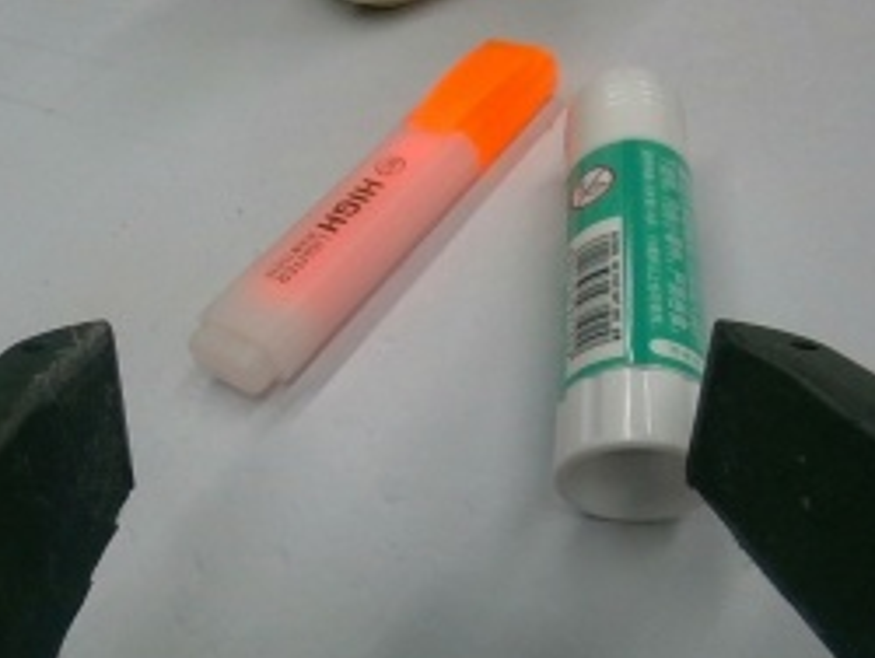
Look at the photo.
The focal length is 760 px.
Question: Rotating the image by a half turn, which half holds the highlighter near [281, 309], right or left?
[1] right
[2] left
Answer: [1] right

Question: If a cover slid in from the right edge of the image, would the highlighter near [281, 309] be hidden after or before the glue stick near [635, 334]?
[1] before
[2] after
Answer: [2] after

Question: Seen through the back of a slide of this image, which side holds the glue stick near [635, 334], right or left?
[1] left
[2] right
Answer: [1] left

